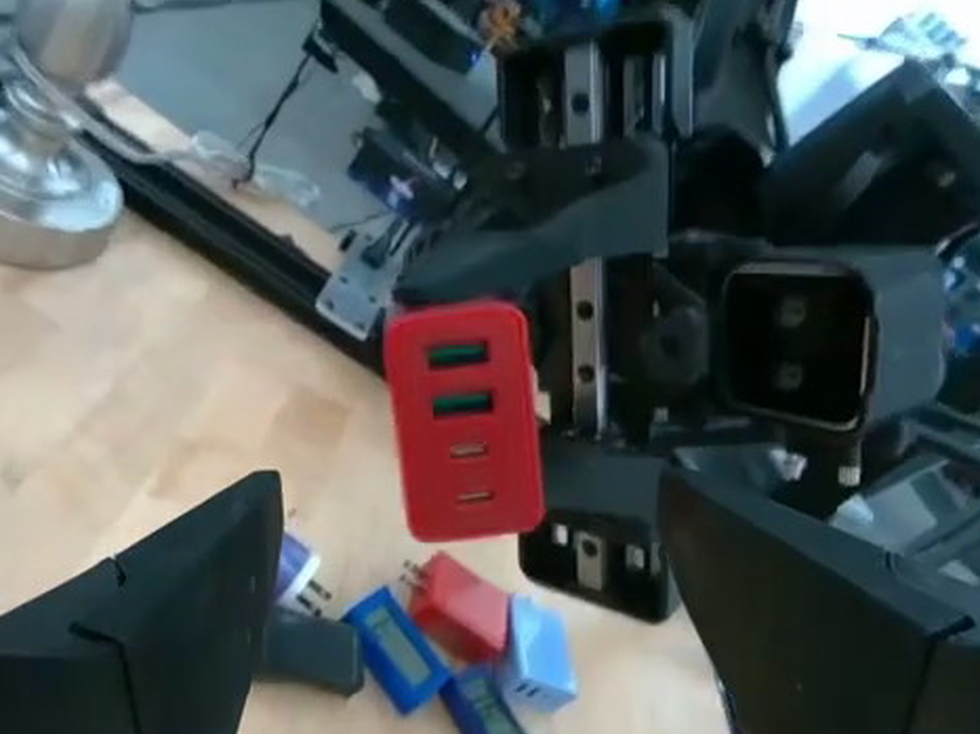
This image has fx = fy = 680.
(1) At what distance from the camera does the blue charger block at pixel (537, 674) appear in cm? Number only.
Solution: 39.7
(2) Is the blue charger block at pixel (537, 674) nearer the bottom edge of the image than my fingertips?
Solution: yes
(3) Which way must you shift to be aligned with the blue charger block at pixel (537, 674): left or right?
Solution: right
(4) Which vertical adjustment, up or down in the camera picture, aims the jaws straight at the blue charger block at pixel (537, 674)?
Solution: down
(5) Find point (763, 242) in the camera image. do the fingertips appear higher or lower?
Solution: lower
